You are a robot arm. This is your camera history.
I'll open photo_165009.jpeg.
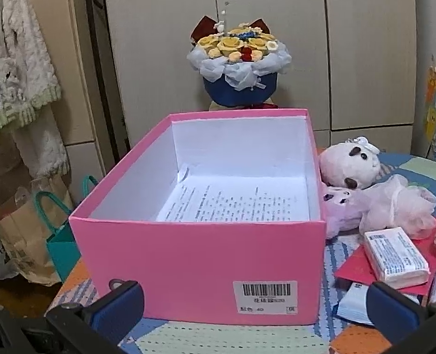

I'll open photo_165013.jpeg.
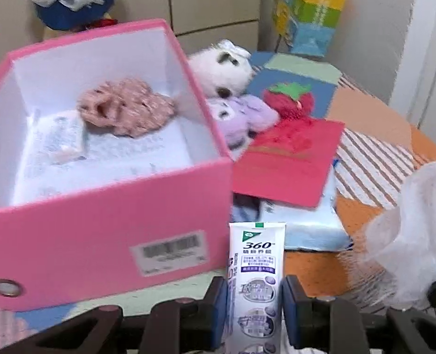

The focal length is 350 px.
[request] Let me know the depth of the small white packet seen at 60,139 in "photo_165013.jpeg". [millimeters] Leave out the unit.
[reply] 362
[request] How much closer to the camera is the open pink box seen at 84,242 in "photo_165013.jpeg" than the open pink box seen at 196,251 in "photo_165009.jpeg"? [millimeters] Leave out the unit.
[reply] 51
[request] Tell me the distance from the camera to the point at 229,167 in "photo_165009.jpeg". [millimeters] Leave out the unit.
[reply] 533
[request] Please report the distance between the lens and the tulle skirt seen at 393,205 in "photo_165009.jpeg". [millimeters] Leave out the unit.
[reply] 326
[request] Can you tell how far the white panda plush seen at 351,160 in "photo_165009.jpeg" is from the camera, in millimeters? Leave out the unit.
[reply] 427
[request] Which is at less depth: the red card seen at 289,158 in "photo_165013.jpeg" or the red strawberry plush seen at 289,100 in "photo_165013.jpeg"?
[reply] red card
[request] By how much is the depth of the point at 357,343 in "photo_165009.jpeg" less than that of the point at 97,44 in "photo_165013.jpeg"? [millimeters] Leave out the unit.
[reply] 146
